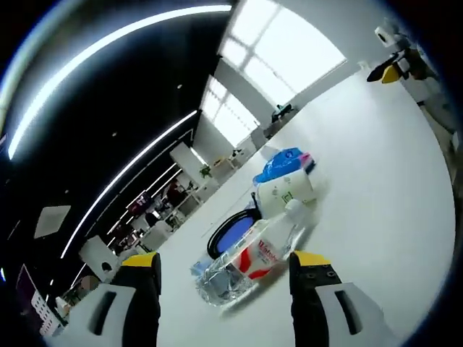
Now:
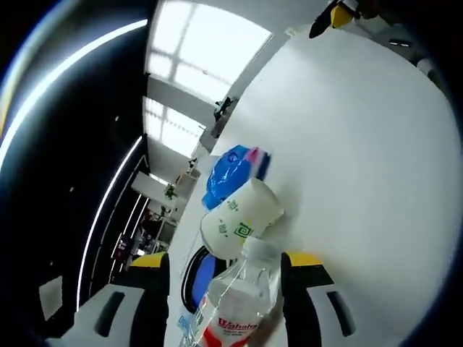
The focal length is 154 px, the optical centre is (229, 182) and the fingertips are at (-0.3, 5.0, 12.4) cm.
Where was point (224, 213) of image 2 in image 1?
[279, 183]
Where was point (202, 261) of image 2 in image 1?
[234, 224]
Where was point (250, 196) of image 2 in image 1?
[299, 178]
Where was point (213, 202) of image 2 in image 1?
[266, 178]
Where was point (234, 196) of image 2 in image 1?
[288, 175]
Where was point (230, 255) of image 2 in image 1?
[272, 212]
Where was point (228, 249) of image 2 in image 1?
[273, 207]
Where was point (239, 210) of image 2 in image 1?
[290, 184]
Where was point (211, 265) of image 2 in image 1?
[246, 224]
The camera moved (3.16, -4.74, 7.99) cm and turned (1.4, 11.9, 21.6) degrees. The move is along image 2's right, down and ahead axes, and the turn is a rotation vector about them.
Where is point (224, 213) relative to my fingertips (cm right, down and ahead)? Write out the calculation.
Match in image 1: (279, 183)
Lens distortion: small
Corrected for the turn = (279, 183) rotated by (-1.4, -11.9, -21.6) degrees = (244, 175)
Parallax in y = 175 - 213 = -38 px
Pixels from centre = 175 - 182 = -7 px
Depth = (focal length * move down - pixels from centre * move ahead) / parallax = (154 * (-4.74) - (-7) * 7.99) / (-38) = (-729.96 - (-55.93)) / (-38) = -674.03 / (-38) = 17.7 cm
Right of the camera = (x - centre x) * depth / focal length = (224 - 229) * 17.7 / 154 = -0.6 cm
Down from the camera = (y - centre y) * depth / focal length = (213 - 182) * 17.7 / 154 = 3.6 cm
From the fingertips = (right, down, depth) - fingertips = (-0.6, 3.6, 17.7) - (-0.3, 5.0, 12.4) = (-0.3, -1.4, 5.3) cm
If I closed now, would that point be between the fingertips? no
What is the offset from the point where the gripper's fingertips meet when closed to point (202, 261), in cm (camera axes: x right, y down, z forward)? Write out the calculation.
Match in image 1: (234, 224)
Lens distortion: too large to triangulate
Depth ≈ 26.2 cm
Right of the camera ≈ -5.2 cm
Down from the camera ≈ 15.0 cm
From the fingertips = (right, down, depth) - fingertips = (-5.2, 15.0, 26.2) - (-0.3, 5.0, 12.4) = (-4.9, 10.0, 13.8) cm
If I closed now, would that point be between the fingertips? no
